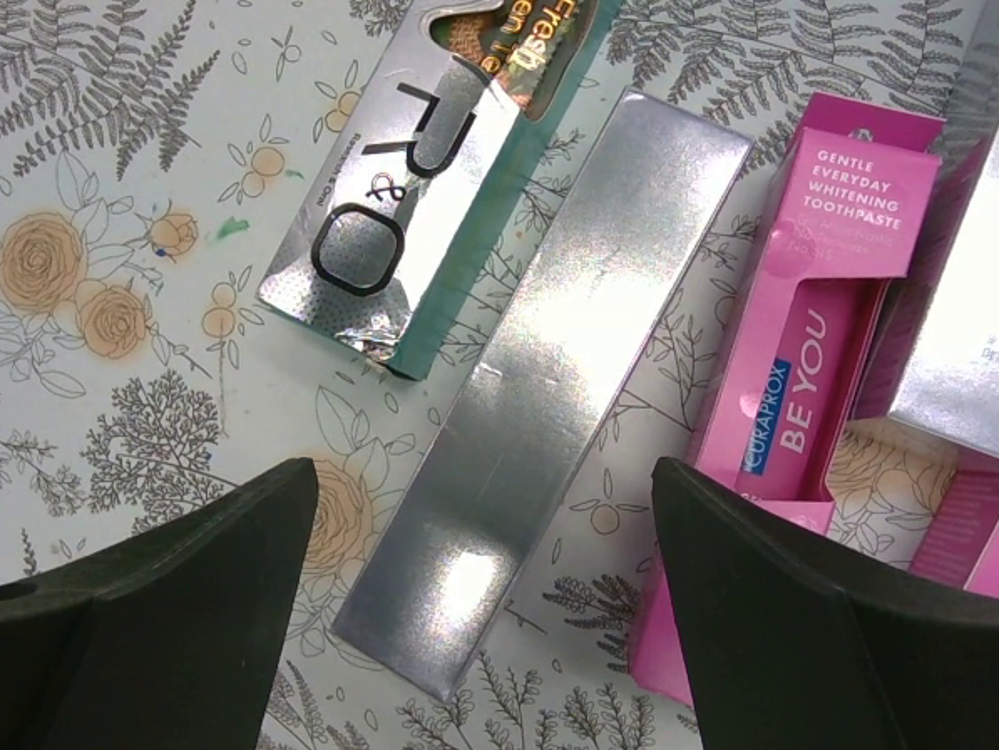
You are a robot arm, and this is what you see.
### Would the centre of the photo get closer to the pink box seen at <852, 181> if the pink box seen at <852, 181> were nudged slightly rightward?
no

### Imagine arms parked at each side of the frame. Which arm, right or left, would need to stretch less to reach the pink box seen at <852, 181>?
right

